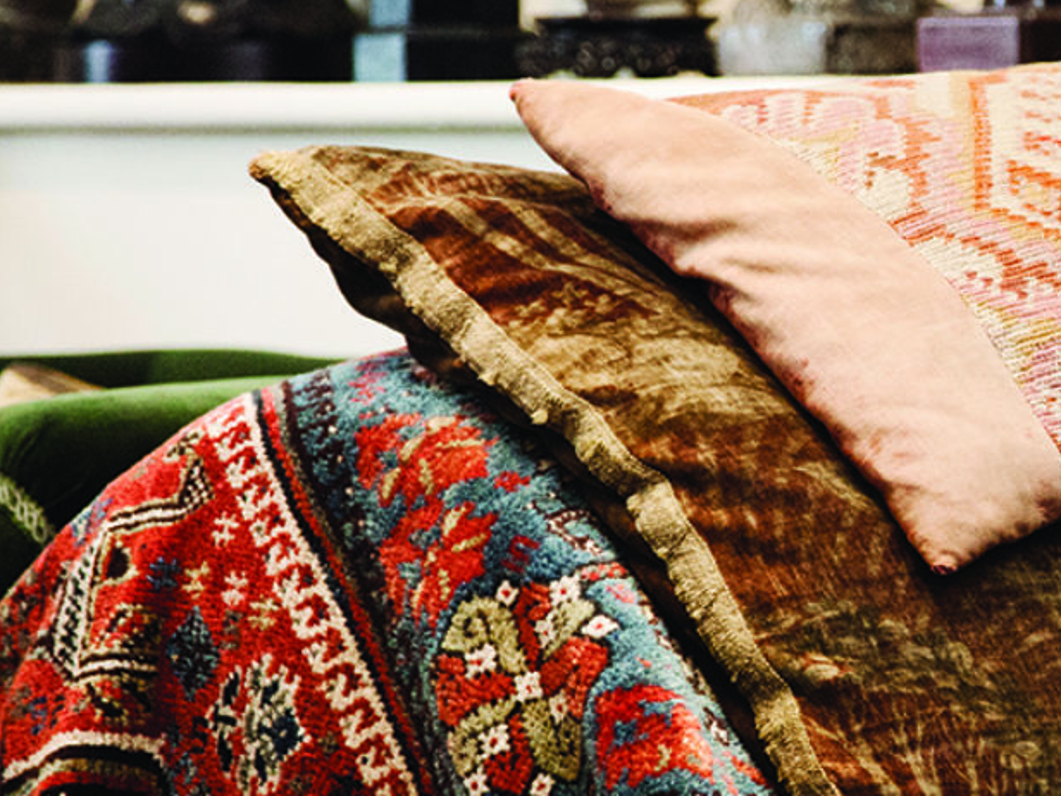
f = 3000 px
1. How long is the sculpture base at (207, 61)?
[A] 0.06m [B] 0.21m [C] 0.11m
B
2. Which of the sofa arm and the sculpture base at (207, 61) is the camera farther from?
[A] the sculpture base [B] the sofa arm
A
